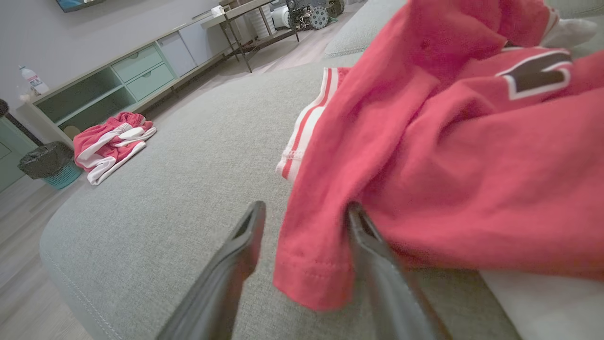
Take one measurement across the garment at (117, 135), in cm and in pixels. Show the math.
True span: about 13.8 cm
Endpoints: (79, 166), (142, 115)
Span in pixels = sqrt((142 - 79)^2 + (166 - 115)^2) = 81 px
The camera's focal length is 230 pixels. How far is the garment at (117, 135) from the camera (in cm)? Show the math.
Depth = focal length * true span / span in pixels = 230 * 13.8 / 81 = 39.2 cm
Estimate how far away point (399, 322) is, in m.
0.061
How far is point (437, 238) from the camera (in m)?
0.096
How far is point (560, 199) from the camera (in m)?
0.078
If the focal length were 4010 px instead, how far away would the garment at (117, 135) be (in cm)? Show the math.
Depth = focal length * true span / span in pixels = 4010 * 13.8 / 81 = 683.2 cm
